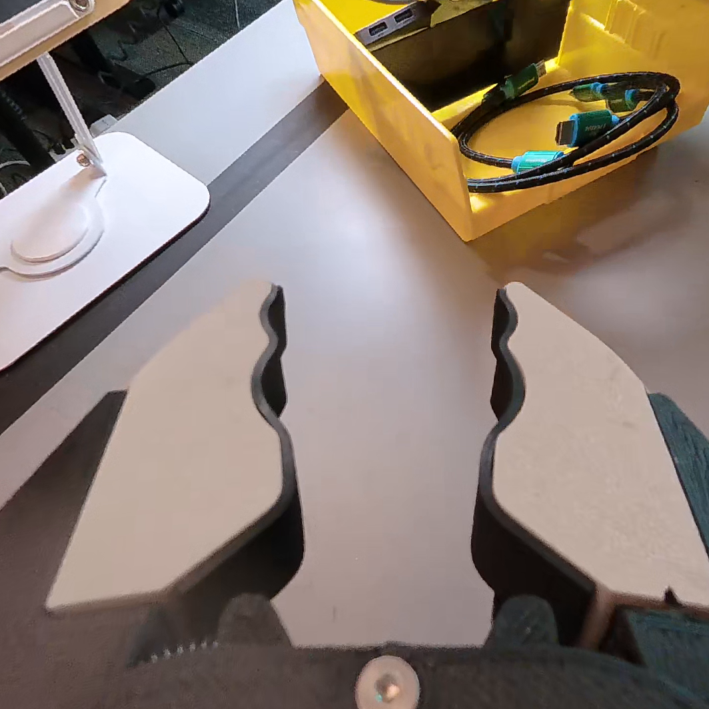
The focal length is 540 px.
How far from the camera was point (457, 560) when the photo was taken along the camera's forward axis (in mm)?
291

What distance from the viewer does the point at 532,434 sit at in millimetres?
82

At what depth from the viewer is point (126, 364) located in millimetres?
389

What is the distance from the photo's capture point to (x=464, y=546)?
293 mm

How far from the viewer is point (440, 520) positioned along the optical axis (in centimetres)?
30.2

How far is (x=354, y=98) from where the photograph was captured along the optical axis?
0.45m

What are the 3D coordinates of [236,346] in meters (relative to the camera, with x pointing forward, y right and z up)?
(0.104, -0.022, 0.002)

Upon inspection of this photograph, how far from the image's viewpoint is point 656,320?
13.16 inches

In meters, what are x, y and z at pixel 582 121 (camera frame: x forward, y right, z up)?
(0.295, 0.134, 0.136)

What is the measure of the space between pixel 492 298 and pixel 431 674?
0.33m

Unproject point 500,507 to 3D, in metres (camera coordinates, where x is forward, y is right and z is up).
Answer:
(0.072, 0.020, -0.020)

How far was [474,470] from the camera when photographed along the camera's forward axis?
311 mm

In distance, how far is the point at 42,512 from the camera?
0.07 m
